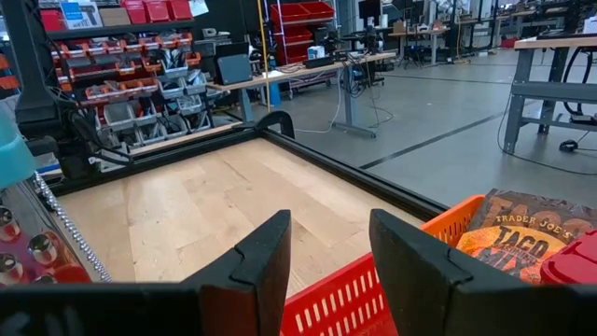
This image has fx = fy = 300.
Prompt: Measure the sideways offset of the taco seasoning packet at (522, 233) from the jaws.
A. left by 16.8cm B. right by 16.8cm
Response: B

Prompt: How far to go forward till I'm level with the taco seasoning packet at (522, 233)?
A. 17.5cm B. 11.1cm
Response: B

